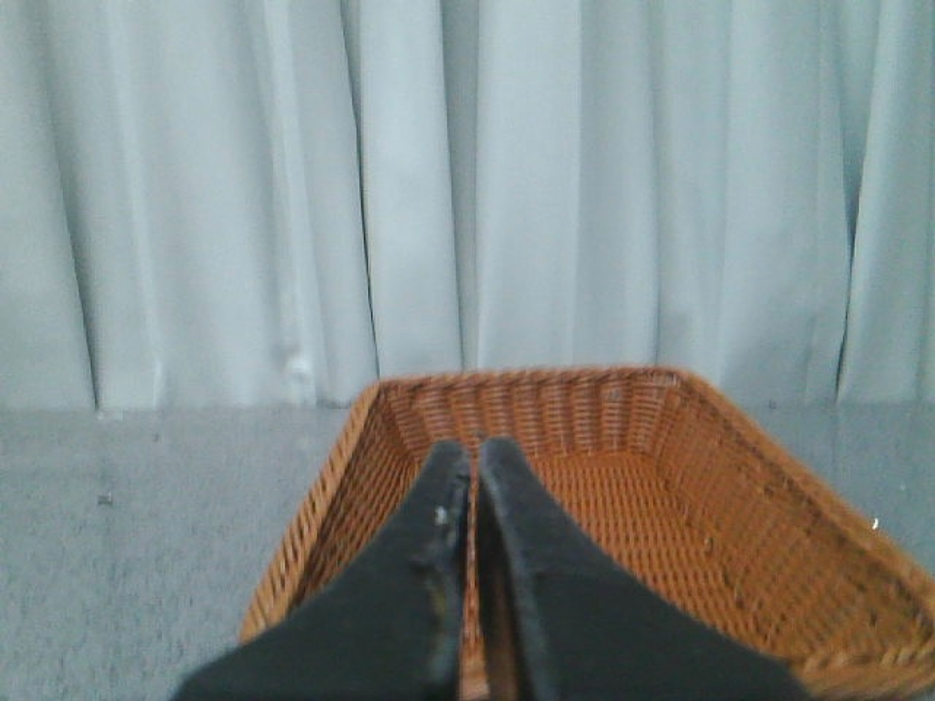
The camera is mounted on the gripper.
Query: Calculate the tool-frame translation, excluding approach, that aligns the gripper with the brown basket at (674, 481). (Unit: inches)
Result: 5.4 in right / 7.4 in down
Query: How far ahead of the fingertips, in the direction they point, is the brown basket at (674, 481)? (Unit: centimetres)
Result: roughly 30.0 cm
